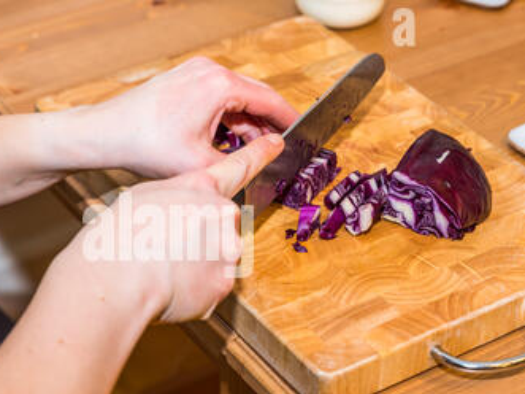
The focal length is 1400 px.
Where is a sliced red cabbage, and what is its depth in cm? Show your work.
Pixel: (438, 188)
Endpoints: (406, 151), (471, 229)
Size in the image = sqrt((471 - 406)^2 + (229 - 151)^2) = 102 px
Physical size ≈ 8.5 cm
Distance from the camera = focal length * physical size / size in the image = 1400 * 8.5 / 102 = 116.7 cm
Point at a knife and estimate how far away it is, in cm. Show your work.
Pixel: (313, 131)
Endpoints: (248, 204), (381, 56)
Size in the image = sqrt((381 - 248)^2 + (204 - 56)^2) = 199 px
Physical size ≈ 17.5 cm
Distance from the camera = focal length * physical size / size in the image = 1400 * 17.5 / 199 = 123.1 cm
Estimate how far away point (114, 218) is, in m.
1.05
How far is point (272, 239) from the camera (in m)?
1.18
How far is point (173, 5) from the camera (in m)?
1.59
